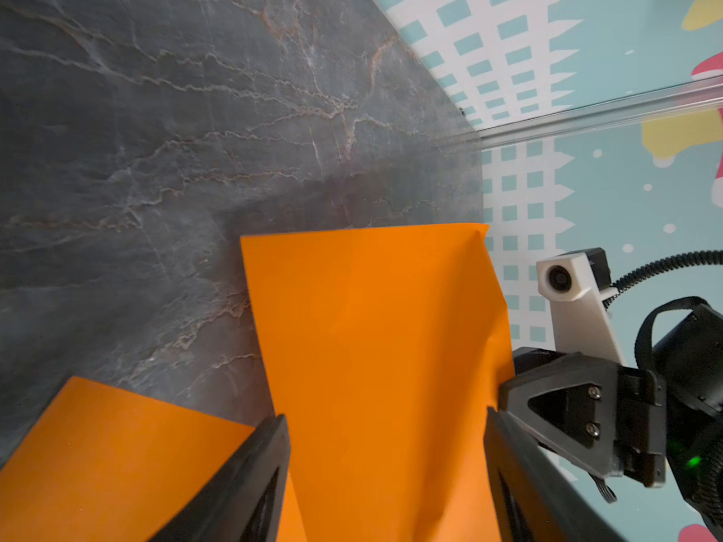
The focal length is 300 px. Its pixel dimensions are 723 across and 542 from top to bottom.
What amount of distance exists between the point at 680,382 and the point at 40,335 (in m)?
0.368

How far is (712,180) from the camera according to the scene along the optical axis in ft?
1.488

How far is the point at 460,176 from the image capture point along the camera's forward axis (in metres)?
0.449

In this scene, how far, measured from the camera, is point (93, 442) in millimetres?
101

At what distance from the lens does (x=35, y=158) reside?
90mm

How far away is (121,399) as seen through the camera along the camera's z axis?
0.107 meters

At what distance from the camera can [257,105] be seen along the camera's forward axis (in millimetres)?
150

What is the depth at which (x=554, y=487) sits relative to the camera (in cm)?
6.4

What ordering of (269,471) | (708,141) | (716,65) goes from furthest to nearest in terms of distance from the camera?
1. (708,141)
2. (716,65)
3. (269,471)

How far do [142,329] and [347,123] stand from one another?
0.167 metres

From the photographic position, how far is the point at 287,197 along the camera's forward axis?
16.6cm

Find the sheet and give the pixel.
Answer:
(367, 306)

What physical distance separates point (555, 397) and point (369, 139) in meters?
0.222

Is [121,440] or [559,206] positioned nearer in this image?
[121,440]

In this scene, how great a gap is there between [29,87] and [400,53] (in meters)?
0.272

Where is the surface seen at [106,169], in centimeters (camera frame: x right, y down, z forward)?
(-8.2, -3.1, 10.3)

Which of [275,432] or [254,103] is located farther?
[254,103]

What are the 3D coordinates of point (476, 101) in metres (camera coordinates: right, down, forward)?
(0.198, -0.271, 0.499)
